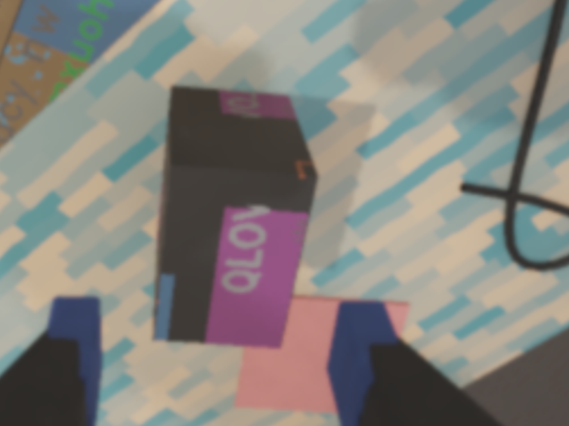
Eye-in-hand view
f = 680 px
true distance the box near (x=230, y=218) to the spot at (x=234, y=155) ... 0.9 in
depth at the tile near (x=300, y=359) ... 15.7 in
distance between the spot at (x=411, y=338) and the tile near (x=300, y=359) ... 2.5 in
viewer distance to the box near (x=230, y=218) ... 10.0 in
